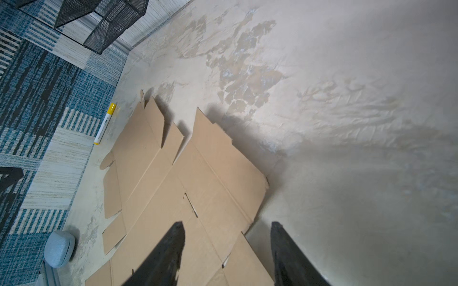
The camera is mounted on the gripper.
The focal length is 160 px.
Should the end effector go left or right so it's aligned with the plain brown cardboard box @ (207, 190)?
left
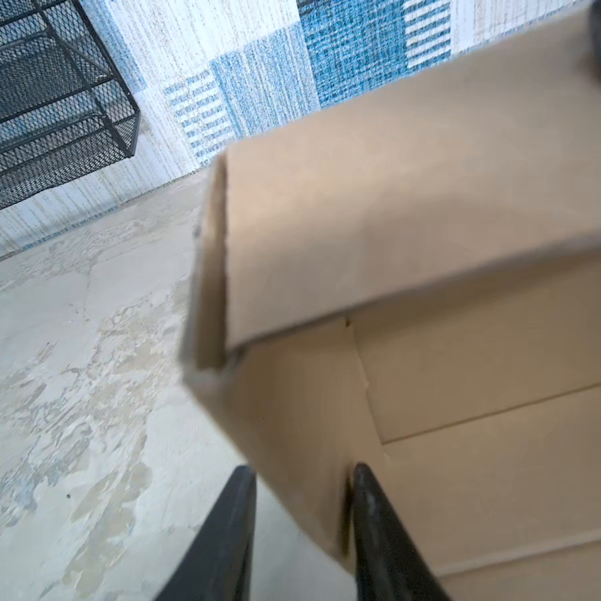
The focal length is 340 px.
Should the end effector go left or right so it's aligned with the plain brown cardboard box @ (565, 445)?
right
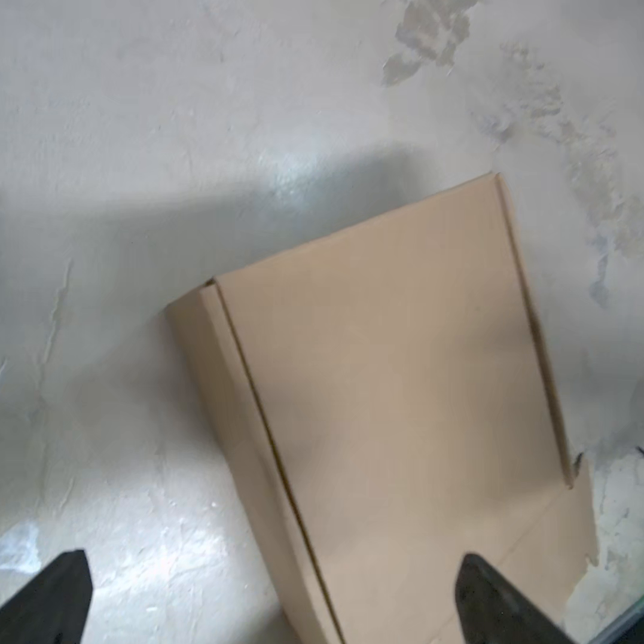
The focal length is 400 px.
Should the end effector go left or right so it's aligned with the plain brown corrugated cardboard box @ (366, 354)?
right
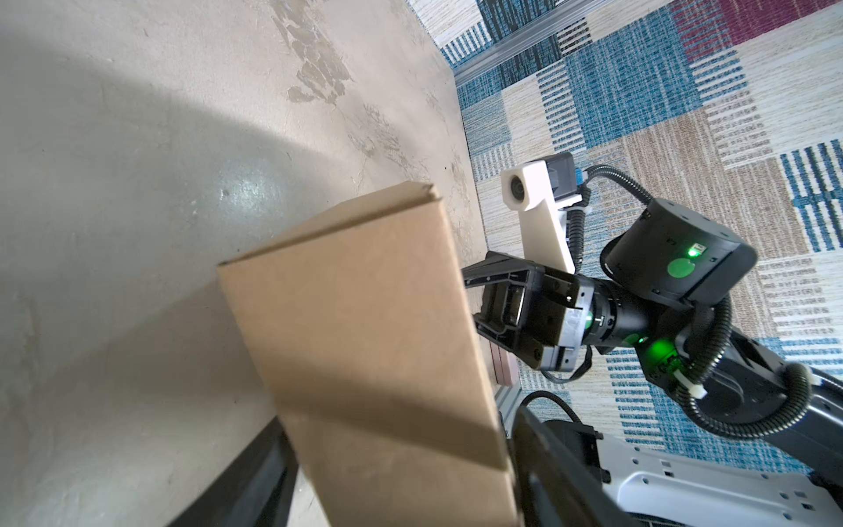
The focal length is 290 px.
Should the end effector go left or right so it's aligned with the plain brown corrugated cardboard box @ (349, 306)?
left
